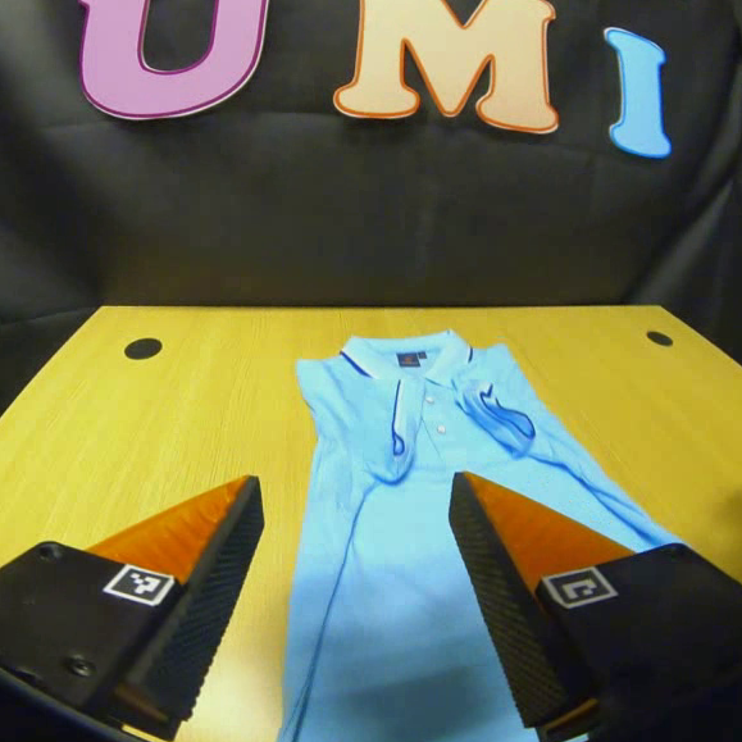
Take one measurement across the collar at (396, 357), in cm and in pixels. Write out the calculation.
Real span: about 16.9 cm
Opposite edges: (342, 357), (473, 357)
Span in the image = 473 - 342 = 131 px
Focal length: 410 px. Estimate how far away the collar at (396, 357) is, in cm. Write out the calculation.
Depth = focal length * real span / span in the image = 410 * 16.9 / 131 = 52.9 cm
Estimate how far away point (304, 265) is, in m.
0.590
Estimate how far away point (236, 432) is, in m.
0.369
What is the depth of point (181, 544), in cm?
8.7
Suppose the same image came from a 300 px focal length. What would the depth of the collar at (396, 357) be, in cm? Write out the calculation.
Depth = focal length * real span / span in the image = 300 * 16.9 / 131 = 38.7 cm
